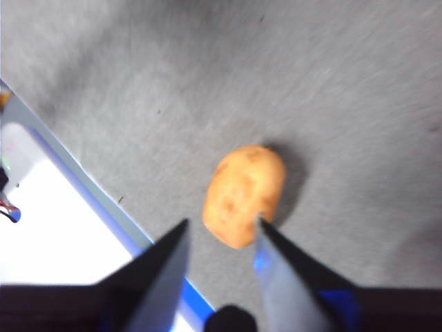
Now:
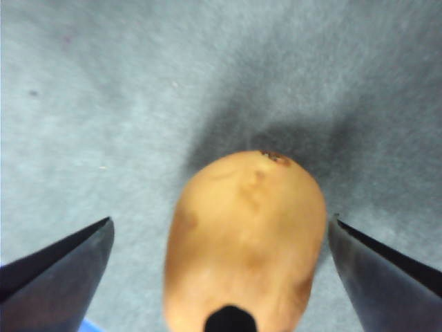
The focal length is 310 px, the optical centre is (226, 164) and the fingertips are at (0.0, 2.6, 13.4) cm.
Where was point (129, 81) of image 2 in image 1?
[207, 113]
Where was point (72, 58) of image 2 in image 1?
[182, 99]
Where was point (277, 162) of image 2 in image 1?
[266, 149]
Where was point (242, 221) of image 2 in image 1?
[245, 165]
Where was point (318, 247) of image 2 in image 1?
[278, 187]
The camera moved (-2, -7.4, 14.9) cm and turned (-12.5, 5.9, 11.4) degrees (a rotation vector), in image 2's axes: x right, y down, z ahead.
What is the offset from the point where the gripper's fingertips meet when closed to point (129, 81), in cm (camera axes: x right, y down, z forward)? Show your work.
Same point in image 1: (207, 113)
Lens distortion: small
Without the rotation = (207, 113) rotated by (12.5, -5.9, -11.4) degrees = (155, 48)
Parallax in y = 48 - 81 = -33 px
Pixels from centre = 48 - 164 = -116 px
Depth = (focal length · move down - pixels from centre · move ahead) / parallax = (310 · (-7.4) - (-116) · 14.9) / (-33) = (-2294 - (-1728.4)) / (-33) = -565.6 / (-33) = 17.1 cm
Right of the camera = (x - centre x) · depth / focal length = (129 - 226) · 17.1 / 310 = -5.4 cm
Down from the camera = (y - centre y) · depth / focal length = (81 - 164) · 17.1 / 310 = -4.6 cm
From the fingertips = (right, down, depth) - fingertips = (-5.4, -4.6, 17.1) - (0.0, 2.6, 13.4) = (-5.4, -7.2, 3.7) cm
If I closed now, would that point be between the fingertips? no
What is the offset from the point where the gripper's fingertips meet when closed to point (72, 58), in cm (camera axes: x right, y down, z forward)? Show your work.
Same point in image 1: (182, 99)
Lens distortion: small
Without the rotation = (182, 99) rotated by (12.5, -5.9, -11.4) degrees = (124, 36)
Parallax in x = 124 - 72 = 52 px
Pixels from centre = 124 - 226 = -102 px
Depth = (focal length · move right - pixels from centre · move ahead) / parallax = (310 · (-2) - (-102) · 14.9) / 52 = (-620 - (-1519.8)) / 52 = 899.8 / 52 = 17.3 cm
Right of the camera = (x - centre x) · depth / focal length = (72 - 226) · 17.3 / 310 = -8.6 cm
Down from the camera = (y - centre y) · depth / focal length = (58 - 164) · 17.3 / 310 = -5.9 cm
From the fingertips = (right, down, depth) - fingertips = (-8.6, -5.9, 17.3) - (0.0, 2.6, 13.4) = (-8.6, -8.5, 3.9) cm
If I closed now, would that point be between the fingertips? no
